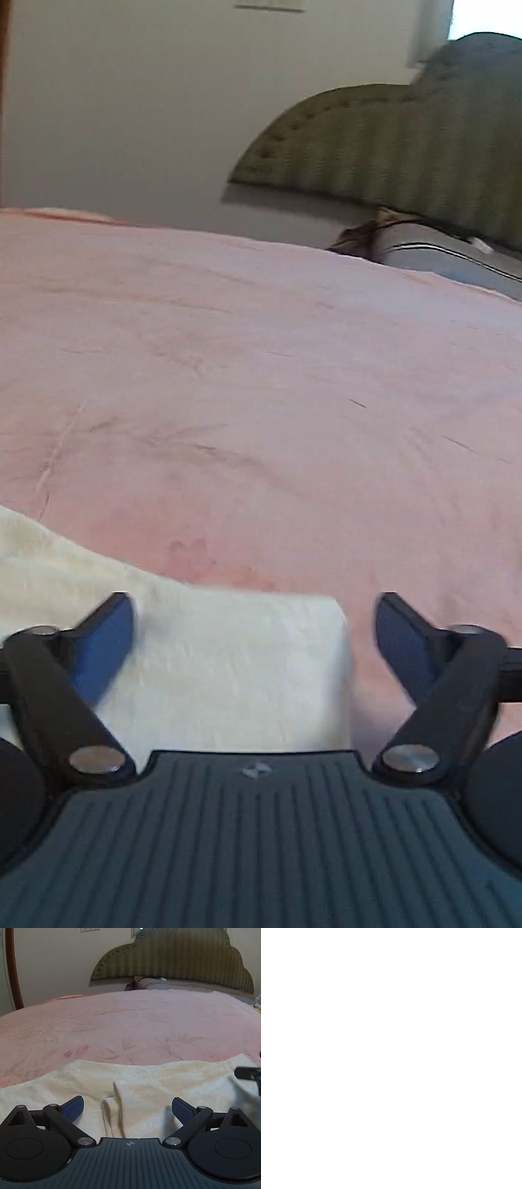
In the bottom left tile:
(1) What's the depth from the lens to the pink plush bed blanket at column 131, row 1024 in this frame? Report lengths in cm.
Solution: 34.0 centimeters.
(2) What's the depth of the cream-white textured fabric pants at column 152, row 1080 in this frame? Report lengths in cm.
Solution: 16.5 centimeters.
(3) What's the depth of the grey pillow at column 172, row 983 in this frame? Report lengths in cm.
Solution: 112.6 centimeters.
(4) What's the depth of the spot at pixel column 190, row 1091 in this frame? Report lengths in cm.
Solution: 17.2 centimeters.
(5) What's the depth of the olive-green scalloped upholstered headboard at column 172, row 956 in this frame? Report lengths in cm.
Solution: 118.8 centimeters.
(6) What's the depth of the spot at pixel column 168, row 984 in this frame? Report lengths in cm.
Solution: 108.3 centimeters.
